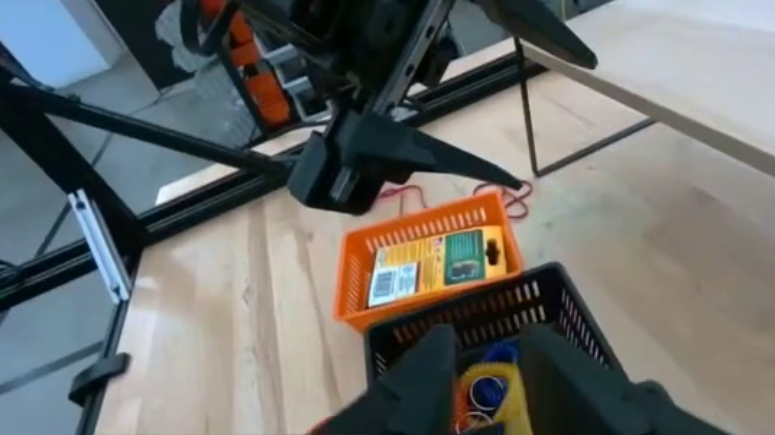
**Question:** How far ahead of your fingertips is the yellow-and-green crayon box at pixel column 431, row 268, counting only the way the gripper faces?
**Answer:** approx. 27.3 cm

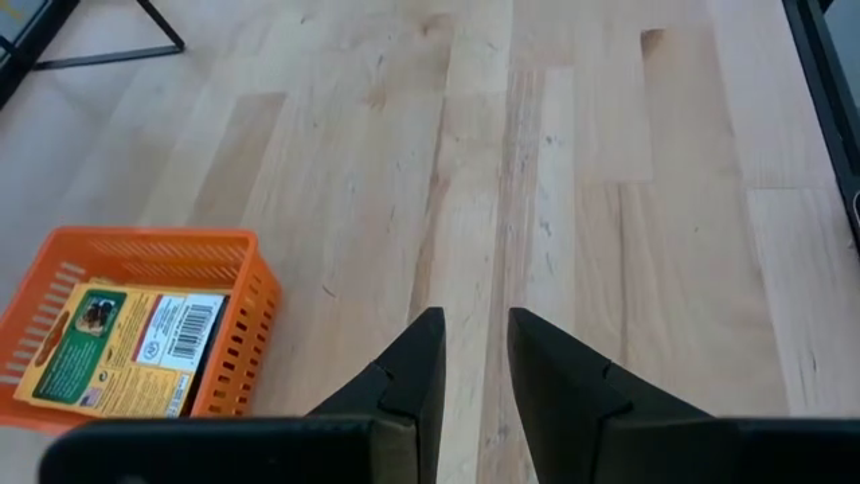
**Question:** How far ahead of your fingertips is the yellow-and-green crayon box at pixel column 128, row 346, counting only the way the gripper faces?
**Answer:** approx. 10.7 cm

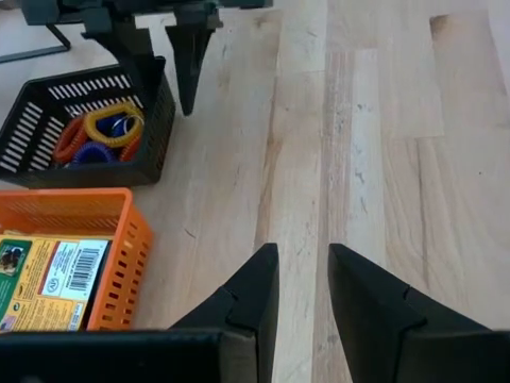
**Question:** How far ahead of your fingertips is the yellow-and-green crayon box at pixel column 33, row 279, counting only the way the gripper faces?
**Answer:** approx. 10.9 cm

